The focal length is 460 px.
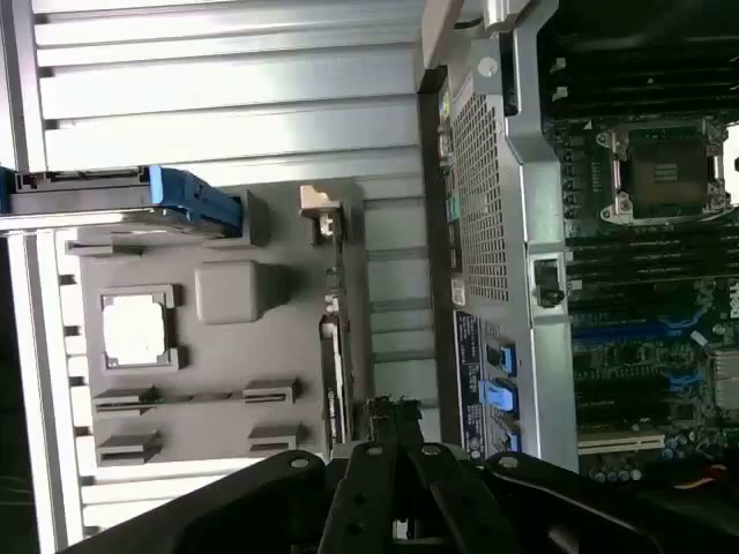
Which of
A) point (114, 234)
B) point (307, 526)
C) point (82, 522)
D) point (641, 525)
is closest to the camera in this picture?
point (641, 525)

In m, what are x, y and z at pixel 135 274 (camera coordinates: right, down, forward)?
(-0.175, -0.006, 0.340)

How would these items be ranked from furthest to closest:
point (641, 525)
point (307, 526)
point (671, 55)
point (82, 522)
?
1. point (82, 522)
2. point (671, 55)
3. point (307, 526)
4. point (641, 525)

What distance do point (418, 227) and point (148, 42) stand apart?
0.820 feet

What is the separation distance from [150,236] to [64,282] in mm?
133

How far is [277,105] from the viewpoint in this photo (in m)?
0.344

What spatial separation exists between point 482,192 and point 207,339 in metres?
0.227

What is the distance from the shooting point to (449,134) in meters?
0.304

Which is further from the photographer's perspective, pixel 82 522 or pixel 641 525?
pixel 82 522

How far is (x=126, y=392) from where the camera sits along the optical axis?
326 mm

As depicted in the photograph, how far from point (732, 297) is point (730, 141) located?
114mm

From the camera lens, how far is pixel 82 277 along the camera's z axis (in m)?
0.340

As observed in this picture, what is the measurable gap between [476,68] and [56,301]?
1.124 ft

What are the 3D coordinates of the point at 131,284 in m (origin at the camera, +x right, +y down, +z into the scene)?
(-0.179, 0.001, 0.340)

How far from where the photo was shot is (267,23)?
341 millimetres

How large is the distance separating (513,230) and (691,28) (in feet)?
0.798

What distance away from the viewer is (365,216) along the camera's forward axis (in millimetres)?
345

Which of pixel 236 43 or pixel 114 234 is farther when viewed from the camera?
pixel 236 43

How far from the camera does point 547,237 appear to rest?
18.4 centimetres

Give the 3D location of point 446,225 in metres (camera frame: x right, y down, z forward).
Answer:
(0.057, -0.041, 0.331)

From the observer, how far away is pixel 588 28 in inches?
11.86

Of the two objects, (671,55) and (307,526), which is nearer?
(307,526)

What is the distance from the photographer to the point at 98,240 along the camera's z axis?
0.294 metres
